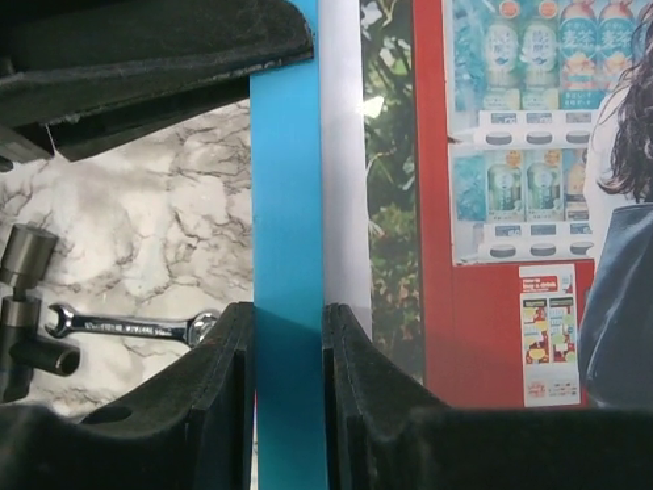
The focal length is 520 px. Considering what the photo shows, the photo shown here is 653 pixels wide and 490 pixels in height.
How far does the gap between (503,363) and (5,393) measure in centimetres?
34.8

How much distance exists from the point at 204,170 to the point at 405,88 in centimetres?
19.3

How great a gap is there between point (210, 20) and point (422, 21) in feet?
0.221

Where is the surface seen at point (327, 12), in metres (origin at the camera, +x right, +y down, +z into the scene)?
(0.000, -0.070, 0.155)

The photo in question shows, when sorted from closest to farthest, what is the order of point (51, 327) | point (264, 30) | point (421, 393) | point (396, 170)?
point (421, 393) < point (264, 30) < point (396, 170) < point (51, 327)

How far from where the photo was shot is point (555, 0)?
16.5 centimetres

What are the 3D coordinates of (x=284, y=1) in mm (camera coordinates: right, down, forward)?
(-11, -65, 137)

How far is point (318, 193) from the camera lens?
142 millimetres

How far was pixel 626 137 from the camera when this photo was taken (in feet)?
0.553

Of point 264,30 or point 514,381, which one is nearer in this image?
point 264,30

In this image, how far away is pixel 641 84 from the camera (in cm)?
16.8

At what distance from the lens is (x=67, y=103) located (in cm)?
12.0

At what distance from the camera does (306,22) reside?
140mm

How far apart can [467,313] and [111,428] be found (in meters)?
0.123

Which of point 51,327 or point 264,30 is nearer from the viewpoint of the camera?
point 264,30

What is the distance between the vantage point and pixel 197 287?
12.79 inches

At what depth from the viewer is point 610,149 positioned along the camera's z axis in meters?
0.168

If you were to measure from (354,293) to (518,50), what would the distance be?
0.304 ft

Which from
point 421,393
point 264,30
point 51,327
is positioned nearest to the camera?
point 421,393

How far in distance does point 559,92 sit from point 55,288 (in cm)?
34.5

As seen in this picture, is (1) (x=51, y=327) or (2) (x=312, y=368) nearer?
(2) (x=312, y=368)

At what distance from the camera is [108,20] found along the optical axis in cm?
12.5

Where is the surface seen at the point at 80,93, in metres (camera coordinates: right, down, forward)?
(-0.057, -0.035, 0.118)
